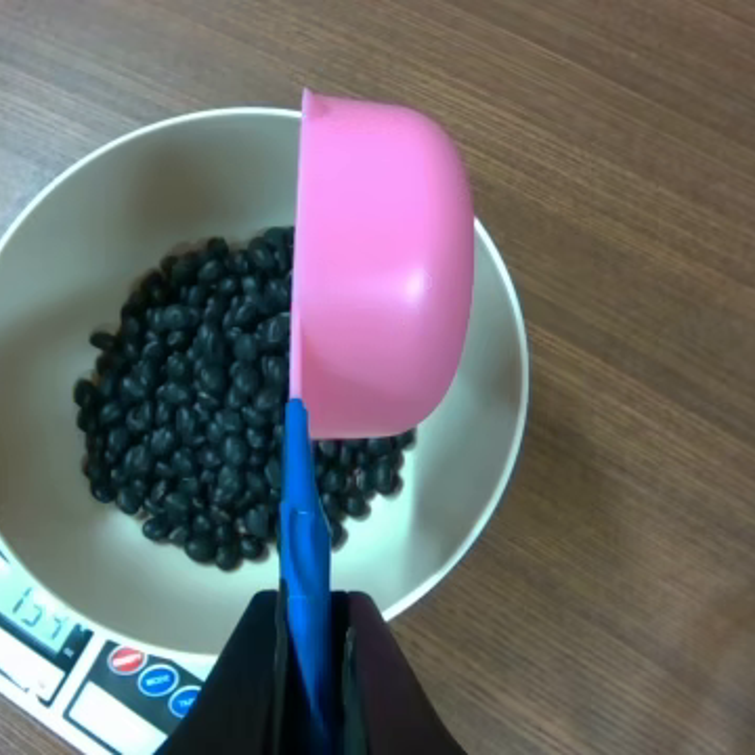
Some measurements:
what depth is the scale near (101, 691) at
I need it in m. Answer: Estimated at 0.254 meters.
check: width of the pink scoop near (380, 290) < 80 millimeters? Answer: Yes.
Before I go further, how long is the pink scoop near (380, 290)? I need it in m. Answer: 0.064 meters or so.
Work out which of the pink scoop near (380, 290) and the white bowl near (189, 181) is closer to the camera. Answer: The pink scoop is closer.
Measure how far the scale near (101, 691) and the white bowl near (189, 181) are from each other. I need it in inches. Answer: Estimated: 7.5 inches.
